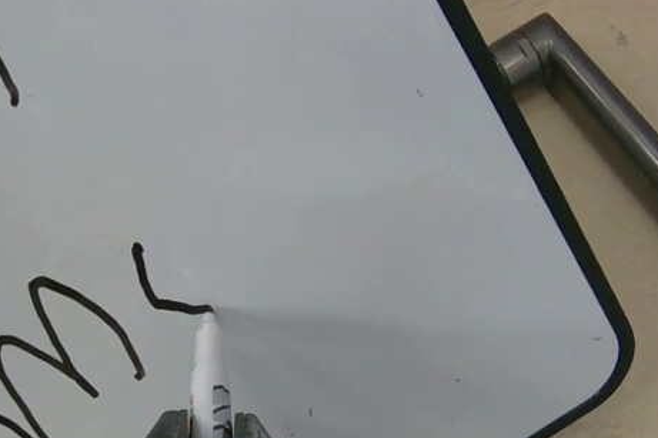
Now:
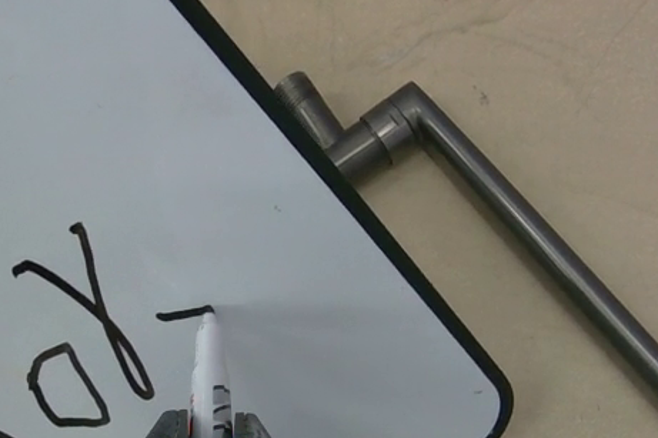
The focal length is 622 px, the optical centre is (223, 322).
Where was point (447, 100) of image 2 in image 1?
[579, 40]
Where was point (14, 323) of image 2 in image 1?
[129, 188]
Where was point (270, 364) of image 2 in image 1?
[385, 272]
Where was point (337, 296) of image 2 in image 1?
[469, 203]
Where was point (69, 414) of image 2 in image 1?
[169, 299]
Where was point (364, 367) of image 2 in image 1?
[483, 290]
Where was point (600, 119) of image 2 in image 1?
out of view
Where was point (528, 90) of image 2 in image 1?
out of view
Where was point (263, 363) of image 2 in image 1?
[378, 270]
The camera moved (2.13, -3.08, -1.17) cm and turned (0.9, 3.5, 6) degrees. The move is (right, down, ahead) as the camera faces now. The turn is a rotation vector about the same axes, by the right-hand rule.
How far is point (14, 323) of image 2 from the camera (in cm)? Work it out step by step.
Same point in image 1: (129, 188)
Lens distortion: small
Without the rotation = (129, 188) rotated by (-0.9, -3.5, -6) degrees = (77, 209)
Disparity in y = 209 - 323 = -114 px
Pixels from centre = 209 - 322 = -113 px
Depth = (focal length * move down - pixels from centre * move ahead) / disparity = (622 * (-3.08) - (-113) * (-1.17)) / (-114) = (-1915.76 - 132.21) / (-114) = -2047.97 / (-114) = 18.0 cm
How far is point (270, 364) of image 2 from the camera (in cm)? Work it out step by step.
Same point in image 1: (385, 272)
Lens distortion: small
Without the rotation = (385, 272) rotated by (-0.9, -3.5, -6) degrees = (339, 268)
Disparity in y = 268 - 364 = -96 px
Pixels from centre = 268 - 322 = -54 px
Depth = (focal length * move down - pixels from centre * move ahead) / disparity = (622 * (-3.08) - (-54) * (-1.17)) / (-96) = (-1915.76 - 63.18) / (-96) = -1978.94 / (-96) = 20.6 cm
